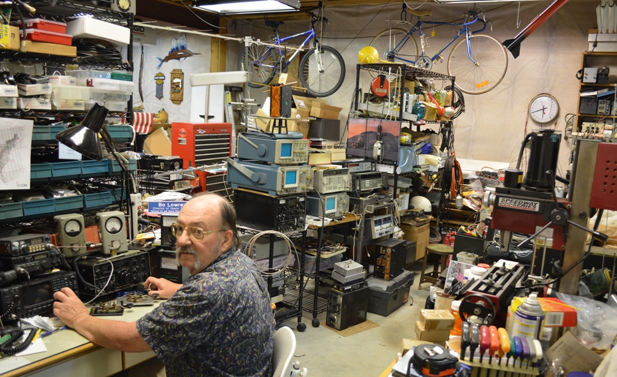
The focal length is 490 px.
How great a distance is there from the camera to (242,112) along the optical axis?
7.02 metres

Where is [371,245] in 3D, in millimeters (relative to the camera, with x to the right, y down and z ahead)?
(661, 601, 5184)

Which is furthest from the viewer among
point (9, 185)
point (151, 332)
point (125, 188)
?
point (125, 188)

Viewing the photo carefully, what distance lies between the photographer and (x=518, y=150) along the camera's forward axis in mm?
6724

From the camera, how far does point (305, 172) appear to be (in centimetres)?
393

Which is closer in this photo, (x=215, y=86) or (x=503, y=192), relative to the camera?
(x=503, y=192)

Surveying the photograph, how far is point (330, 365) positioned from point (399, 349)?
0.60m

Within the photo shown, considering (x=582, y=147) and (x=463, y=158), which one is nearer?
(x=582, y=147)

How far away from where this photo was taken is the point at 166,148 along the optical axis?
6859mm

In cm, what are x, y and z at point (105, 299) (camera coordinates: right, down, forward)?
(-100, 55, 240)

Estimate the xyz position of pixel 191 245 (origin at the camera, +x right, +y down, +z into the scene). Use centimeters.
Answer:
(-46, 22, 190)

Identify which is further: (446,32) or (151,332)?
(446,32)

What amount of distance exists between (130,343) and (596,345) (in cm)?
165

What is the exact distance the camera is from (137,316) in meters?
2.23

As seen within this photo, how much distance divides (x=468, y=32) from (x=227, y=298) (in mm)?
6007

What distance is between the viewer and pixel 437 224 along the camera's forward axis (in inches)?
255

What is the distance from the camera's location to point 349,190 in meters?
4.59

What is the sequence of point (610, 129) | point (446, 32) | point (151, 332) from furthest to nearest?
1. point (446, 32)
2. point (610, 129)
3. point (151, 332)

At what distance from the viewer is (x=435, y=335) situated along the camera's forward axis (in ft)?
6.20

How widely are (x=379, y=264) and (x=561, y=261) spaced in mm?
2990

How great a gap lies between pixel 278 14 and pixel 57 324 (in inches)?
282

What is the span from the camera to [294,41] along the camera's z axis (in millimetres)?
8555

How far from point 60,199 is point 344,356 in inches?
92.0
